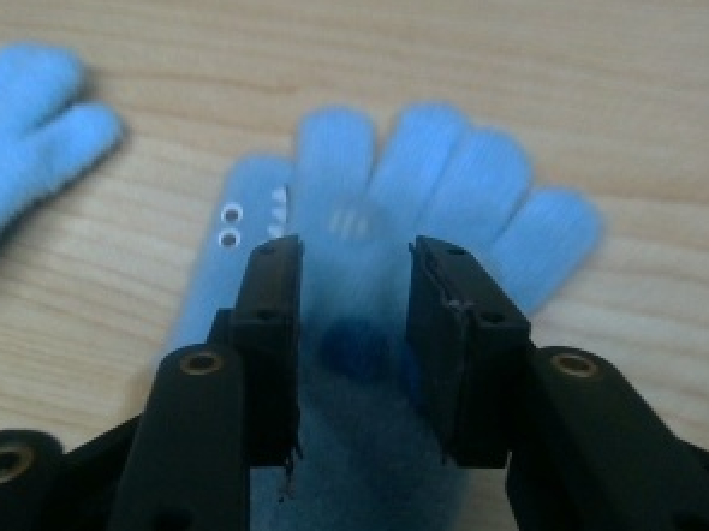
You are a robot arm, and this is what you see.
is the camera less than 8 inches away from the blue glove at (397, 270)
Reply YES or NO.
YES
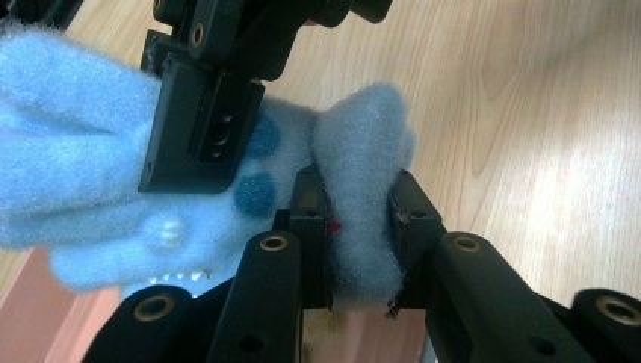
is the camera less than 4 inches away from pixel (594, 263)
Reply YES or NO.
NO
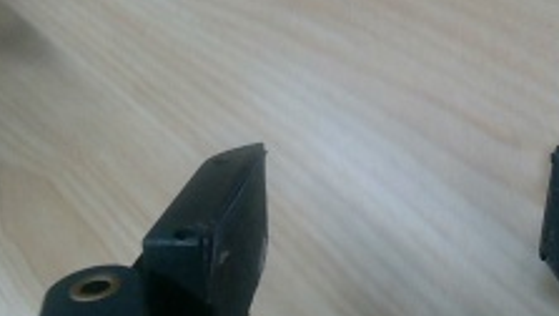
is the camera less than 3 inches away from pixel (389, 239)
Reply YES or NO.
NO
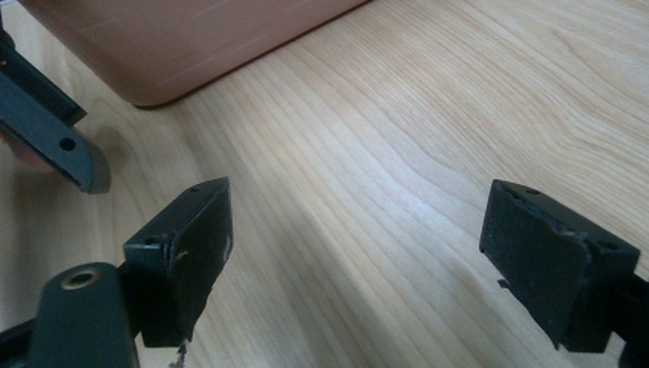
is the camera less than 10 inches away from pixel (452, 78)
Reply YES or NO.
YES
